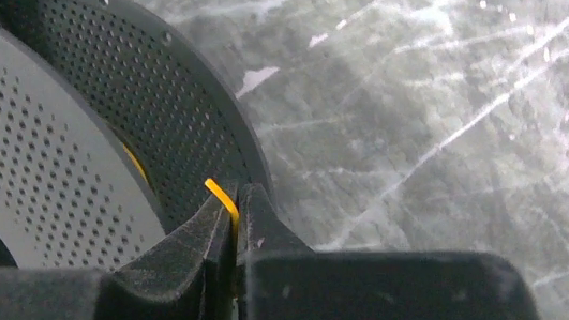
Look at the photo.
side offset the black perforated plastic spool near (133, 66): 4.6 cm to the left
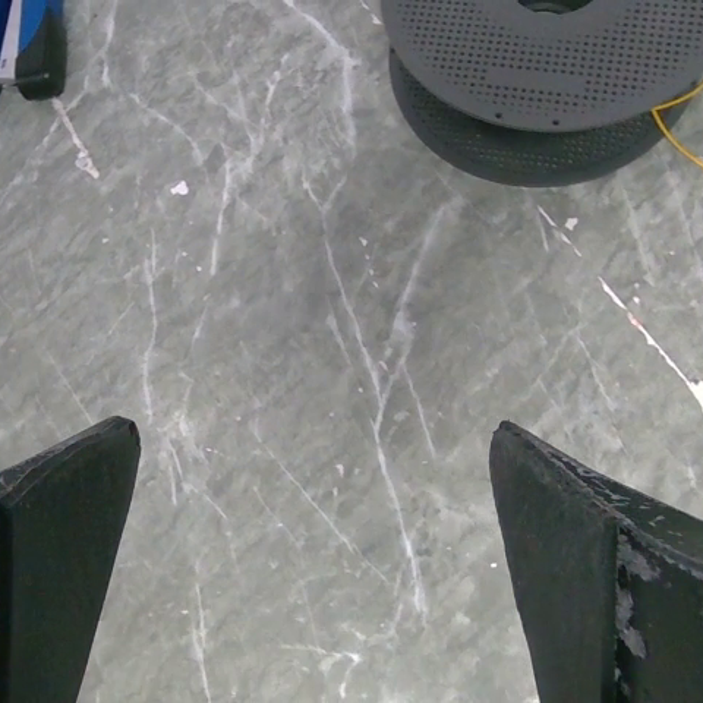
side offset the black perforated plastic spool near (542, 72): 11.5 cm to the right
